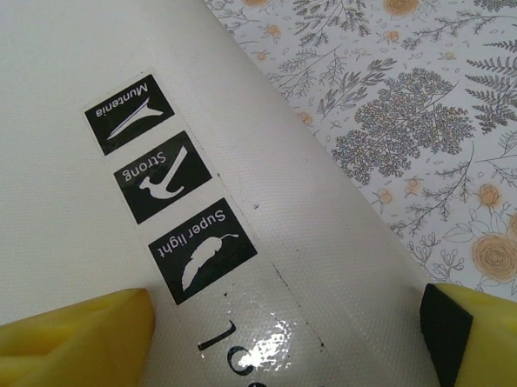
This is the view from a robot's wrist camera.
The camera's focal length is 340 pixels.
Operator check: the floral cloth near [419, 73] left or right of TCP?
right
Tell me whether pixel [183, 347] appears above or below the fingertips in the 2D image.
below
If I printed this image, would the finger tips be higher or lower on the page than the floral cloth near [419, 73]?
lower
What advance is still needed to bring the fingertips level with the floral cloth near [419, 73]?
approximately 309 millimeters
